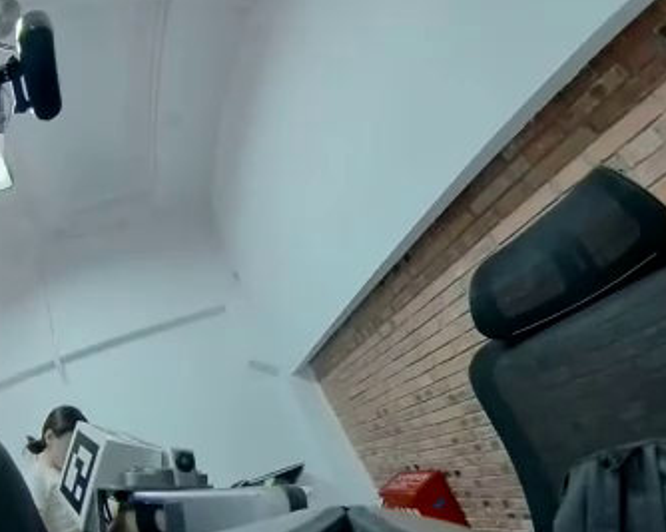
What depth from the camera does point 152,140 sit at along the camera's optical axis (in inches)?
77.03

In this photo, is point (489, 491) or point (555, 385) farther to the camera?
point (489, 491)

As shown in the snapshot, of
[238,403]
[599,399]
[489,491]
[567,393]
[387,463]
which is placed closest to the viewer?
[599,399]

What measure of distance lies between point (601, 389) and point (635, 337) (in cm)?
9.4

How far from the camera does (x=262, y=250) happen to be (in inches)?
76.47

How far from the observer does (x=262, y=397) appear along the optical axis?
1873mm

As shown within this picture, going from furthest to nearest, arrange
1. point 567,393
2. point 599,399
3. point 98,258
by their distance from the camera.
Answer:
point 98,258, point 567,393, point 599,399

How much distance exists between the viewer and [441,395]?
1.110 m

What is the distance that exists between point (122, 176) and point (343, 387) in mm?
2168

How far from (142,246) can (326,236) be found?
175.1cm

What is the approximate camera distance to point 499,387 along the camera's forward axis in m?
0.480

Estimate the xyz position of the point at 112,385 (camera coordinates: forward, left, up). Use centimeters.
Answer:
(159.3, 142.7, -67.9)

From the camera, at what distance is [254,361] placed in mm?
2021

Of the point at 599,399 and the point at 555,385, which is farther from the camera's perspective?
the point at 555,385

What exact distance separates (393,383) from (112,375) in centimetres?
176.0

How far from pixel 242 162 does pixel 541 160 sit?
169.1 centimetres

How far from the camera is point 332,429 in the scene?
6.071 ft

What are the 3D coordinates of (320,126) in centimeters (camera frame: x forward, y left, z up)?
(127.2, 5.7, 58.7)

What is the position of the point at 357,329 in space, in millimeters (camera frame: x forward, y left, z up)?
(1505, -126, -322)

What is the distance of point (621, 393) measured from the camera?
29.9 cm

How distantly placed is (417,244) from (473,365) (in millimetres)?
646

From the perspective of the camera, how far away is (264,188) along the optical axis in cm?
176.8

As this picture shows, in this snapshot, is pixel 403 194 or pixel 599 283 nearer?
pixel 599 283
